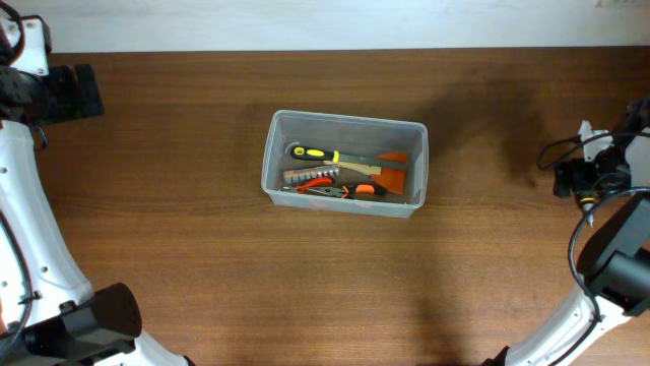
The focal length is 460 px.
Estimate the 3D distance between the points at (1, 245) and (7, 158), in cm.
7.6
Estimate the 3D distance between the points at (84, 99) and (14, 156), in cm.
21.2
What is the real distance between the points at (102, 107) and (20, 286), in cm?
28.2
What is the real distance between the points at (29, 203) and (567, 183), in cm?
83.6
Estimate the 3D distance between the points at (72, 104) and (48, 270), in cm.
25.7
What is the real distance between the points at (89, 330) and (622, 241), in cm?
56.2
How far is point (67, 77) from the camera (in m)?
0.576
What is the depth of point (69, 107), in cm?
58.2
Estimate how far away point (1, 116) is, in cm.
40.3
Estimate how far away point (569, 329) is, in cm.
59.7
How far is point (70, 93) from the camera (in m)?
0.579
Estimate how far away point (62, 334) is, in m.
0.462
